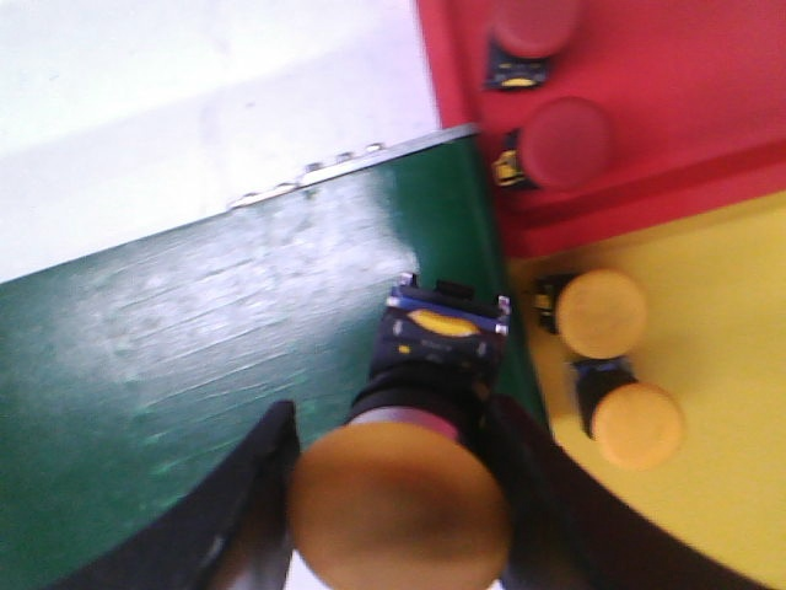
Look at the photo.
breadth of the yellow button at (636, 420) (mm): 36
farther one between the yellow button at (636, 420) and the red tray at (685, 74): red tray
